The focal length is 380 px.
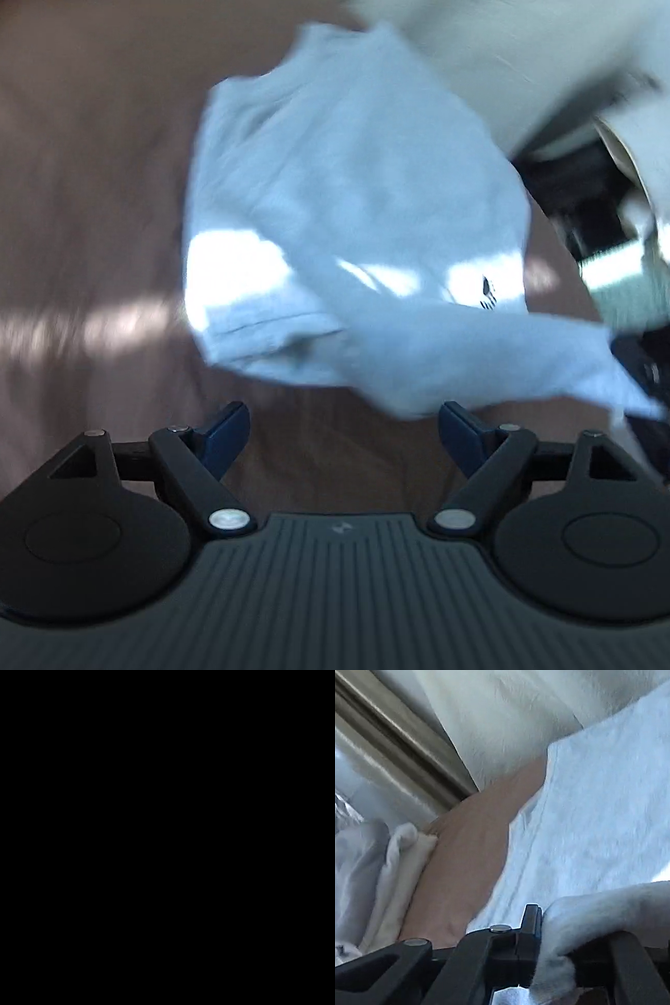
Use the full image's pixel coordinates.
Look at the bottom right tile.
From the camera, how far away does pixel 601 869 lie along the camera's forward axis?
334 millimetres

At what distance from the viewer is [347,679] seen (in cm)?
128.1

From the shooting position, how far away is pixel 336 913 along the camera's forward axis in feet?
1.988

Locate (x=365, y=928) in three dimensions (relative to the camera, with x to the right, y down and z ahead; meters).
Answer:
(-0.226, 0.147, 0.583)

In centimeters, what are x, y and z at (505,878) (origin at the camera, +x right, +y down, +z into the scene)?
(0.4, 4.7, 44.2)

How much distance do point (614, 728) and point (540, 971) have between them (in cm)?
39.7

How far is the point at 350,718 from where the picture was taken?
4.176ft

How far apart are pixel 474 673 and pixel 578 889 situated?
0.635 m

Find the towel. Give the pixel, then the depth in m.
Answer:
[661,787], 0.330 m

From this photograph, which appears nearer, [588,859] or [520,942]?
[520,942]

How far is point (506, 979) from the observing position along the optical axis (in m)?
0.097

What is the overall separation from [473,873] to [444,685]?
0.543 metres

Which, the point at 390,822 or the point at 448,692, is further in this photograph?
the point at 390,822

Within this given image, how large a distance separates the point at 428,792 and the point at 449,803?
93 mm

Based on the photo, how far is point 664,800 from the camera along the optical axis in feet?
1.053

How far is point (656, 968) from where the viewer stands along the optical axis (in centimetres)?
8.2

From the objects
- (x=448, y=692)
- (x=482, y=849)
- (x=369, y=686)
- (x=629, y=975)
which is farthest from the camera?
(x=369, y=686)

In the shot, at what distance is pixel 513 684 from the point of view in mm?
778
